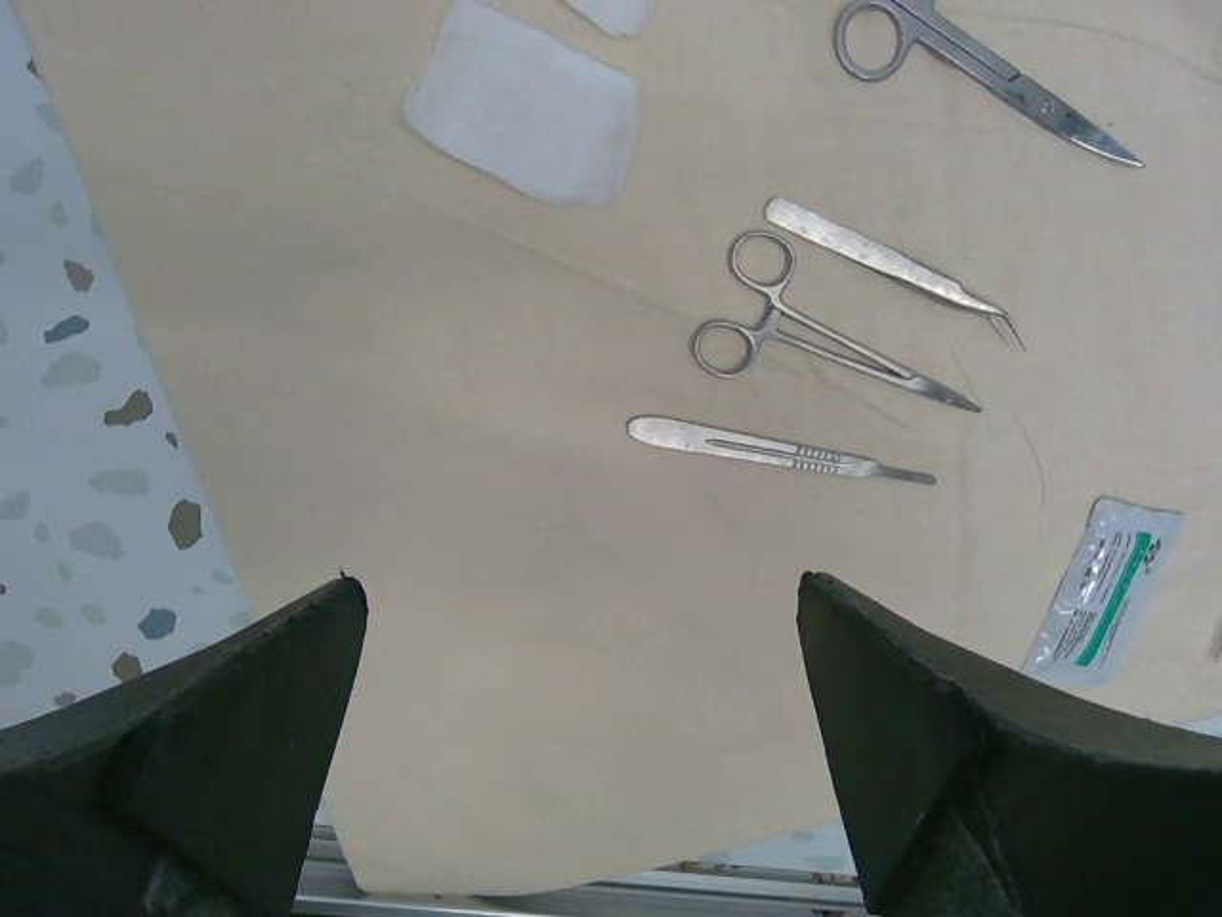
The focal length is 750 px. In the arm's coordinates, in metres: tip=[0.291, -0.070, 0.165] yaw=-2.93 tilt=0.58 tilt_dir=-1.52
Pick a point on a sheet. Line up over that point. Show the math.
Sheet: at (409, 354)
Where the gripper would land: (557, 424)
Gap right in the image ≈ -0.054 m
Gap up in the image ≈ 0.028 m
Image right, in the arm's axes = (cos(yaw), sin(yaw)) = (cos(-2.93), sin(-2.93)) = (-0.978, -0.210)
Image up, in the arm's axes = (-sin(yaw), cos(yaw)) = (0.210, -0.978)
Move = gap right · image right + gap up · image up = -0.054 · (-0.978, -0.210) + 0.028 · (0.210, -0.978) = (0.059, -0.016) m
Goal = tip + move = (0.291, -0.070) + (0.059, -0.016) = (0.350, -0.086) m
Distance to move = √(0.059² + (-0.016)²) = 0.061 m
Lined up before moving (within 0.02 m)? 0.061 ≥ 0.02, so no
